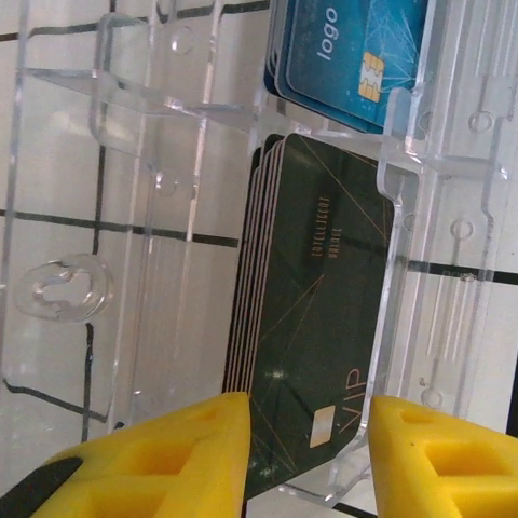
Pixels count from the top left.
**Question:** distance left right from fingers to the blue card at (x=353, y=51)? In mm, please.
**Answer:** 11 millimetres to the right

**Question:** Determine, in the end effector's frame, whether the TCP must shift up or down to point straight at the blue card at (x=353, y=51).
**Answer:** up

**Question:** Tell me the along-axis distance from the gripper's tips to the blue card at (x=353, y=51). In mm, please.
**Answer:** around 47 millimetres

